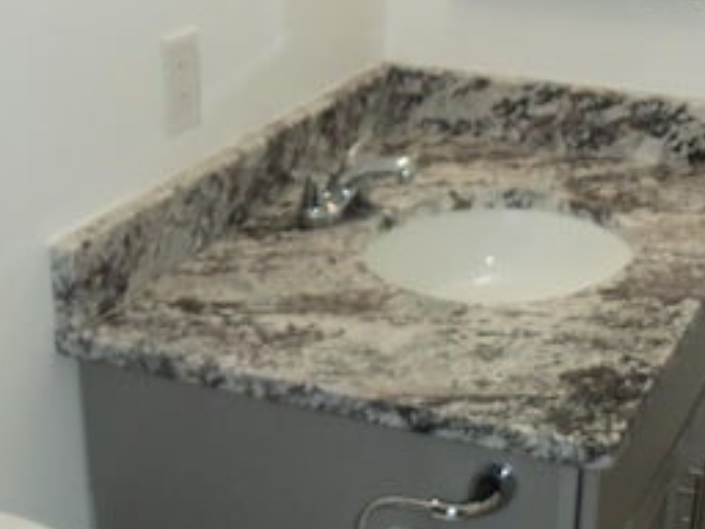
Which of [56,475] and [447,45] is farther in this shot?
[447,45]

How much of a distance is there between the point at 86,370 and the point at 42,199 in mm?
199

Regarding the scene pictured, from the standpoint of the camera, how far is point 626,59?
206 cm

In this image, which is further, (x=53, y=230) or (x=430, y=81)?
(x=430, y=81)

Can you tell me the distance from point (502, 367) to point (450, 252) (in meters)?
0.55

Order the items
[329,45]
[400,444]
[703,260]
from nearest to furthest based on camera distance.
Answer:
[400,444], [703,260], [329,45]

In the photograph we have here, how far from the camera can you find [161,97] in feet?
5.25

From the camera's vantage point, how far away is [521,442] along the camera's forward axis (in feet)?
4.20

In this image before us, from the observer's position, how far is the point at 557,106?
2.11 meters

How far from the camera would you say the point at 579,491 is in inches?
51.3

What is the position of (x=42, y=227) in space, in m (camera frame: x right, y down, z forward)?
(-0.31, -0.04, 1.44)

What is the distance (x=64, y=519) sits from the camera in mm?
1545

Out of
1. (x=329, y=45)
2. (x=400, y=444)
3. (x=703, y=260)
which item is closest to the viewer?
(x=400, y=444)

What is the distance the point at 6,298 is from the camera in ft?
4.56

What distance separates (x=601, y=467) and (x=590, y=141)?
93 cm

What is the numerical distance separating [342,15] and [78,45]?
66 cm

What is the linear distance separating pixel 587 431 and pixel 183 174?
63 cm

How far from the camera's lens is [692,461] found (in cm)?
178

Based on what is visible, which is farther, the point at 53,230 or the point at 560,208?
the point at 560,208

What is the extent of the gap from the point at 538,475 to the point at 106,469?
506 millimetres

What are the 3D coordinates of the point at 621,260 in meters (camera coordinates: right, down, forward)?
(0.34, 0.00, 1.78)

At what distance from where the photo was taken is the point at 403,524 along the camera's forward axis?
140 centimetres

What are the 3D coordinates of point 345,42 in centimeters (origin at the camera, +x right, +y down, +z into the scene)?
(-1, -32, 206)
